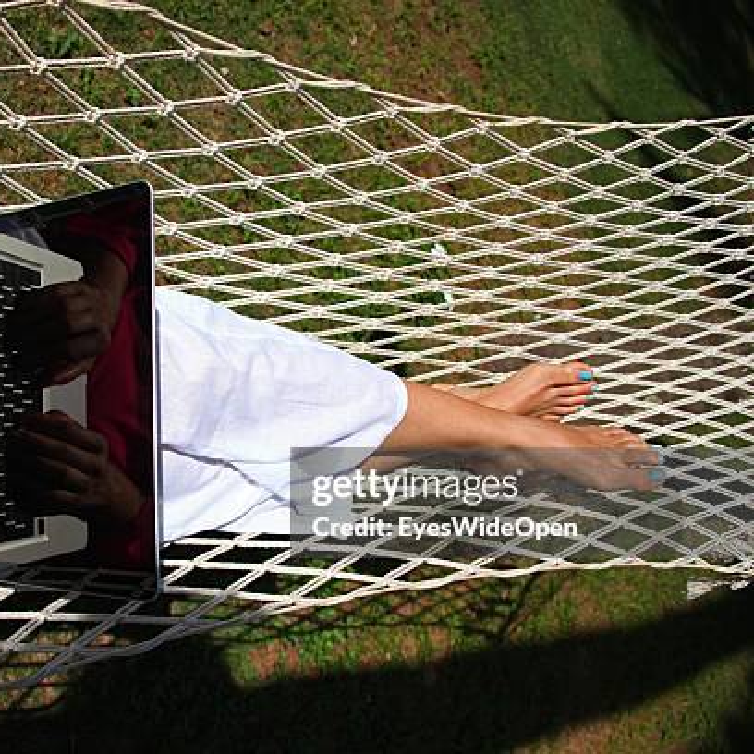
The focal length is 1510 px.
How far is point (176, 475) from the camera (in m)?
1.393
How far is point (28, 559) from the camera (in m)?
1.264
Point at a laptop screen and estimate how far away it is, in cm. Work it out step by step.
Position in the image: (93, 368)
Opposite edges: (74, 198), (89, 590)
Apparent size = sqrt((89 - 74)^2 + (590 - 198)^2) = 392 px
Physical size ≈ 32.6 cm
Depth = focal length * physical size / apparent size = 1510 * 32.6 / 392 = 125.6 cm
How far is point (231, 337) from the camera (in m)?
1.414
